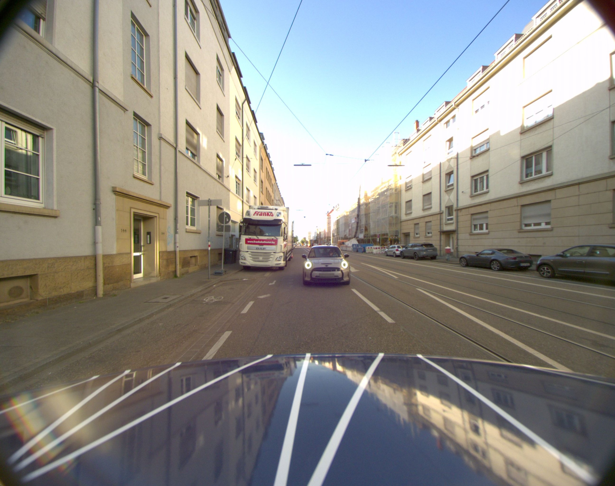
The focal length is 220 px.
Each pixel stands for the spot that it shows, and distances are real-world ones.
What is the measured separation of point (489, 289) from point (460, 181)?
1612cm

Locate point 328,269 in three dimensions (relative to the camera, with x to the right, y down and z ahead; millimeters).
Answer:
(682, 820, 7276)

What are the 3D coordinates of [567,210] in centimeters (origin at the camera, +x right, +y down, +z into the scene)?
(1422, -190, 1185)

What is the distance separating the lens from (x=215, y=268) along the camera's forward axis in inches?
508

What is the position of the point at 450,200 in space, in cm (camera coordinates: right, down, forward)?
(1385, -439, 2112)

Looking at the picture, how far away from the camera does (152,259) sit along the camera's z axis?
25.7 ft

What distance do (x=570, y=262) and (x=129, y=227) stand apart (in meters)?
16.4

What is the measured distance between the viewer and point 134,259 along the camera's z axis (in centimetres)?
744

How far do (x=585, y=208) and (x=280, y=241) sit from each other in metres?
15.8

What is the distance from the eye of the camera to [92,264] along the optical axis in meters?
5.39

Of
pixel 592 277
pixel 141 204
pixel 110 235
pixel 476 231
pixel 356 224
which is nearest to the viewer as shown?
pixel 110 235

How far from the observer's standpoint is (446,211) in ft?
71.3

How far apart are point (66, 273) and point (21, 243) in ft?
3.29

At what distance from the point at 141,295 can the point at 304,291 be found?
16.3 feet

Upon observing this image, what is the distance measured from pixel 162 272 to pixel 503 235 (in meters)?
21.1

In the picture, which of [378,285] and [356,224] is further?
[356,224]

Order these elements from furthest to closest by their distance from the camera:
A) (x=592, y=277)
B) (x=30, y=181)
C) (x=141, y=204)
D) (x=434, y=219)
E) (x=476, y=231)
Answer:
(x=434, y=219)
(x=476, y=231)
(x=592, y=277)
(x=141, y=204)
(x=30, y=181)

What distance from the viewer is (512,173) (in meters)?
14.9

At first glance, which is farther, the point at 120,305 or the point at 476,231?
the point at 476,231

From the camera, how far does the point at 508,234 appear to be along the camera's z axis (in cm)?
1526

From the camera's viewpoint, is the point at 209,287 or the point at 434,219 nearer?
the point at 209,287

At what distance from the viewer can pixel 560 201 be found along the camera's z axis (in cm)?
1218

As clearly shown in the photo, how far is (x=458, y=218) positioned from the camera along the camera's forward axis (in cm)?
1988
